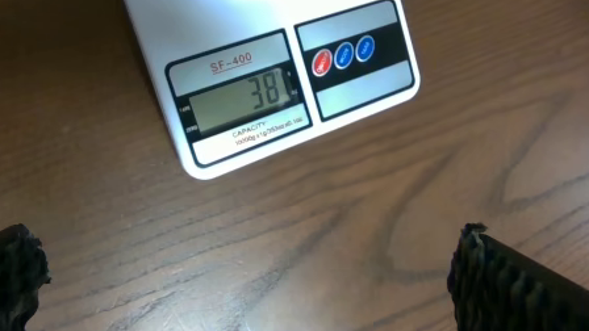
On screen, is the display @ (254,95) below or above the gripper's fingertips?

above

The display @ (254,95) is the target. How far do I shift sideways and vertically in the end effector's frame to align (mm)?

2 mm to the right and 21 mm down

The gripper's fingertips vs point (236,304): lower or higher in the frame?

higher

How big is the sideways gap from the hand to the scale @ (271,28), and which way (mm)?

11 mm to the right

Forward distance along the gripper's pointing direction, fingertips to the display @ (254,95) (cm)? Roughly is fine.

13 cm

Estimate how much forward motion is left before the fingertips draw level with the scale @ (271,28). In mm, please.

150 mm

